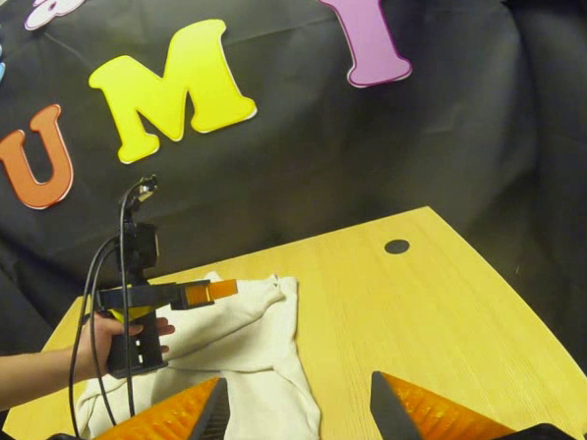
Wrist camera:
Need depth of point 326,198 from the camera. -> 74.6 centimetres
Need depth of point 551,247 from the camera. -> 64.6 centimetres
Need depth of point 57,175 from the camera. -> 69.5 centimetres
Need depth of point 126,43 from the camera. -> 56.6 centimetres
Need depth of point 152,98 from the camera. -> 62.7 centimetres
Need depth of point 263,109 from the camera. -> 64.8 centimetres
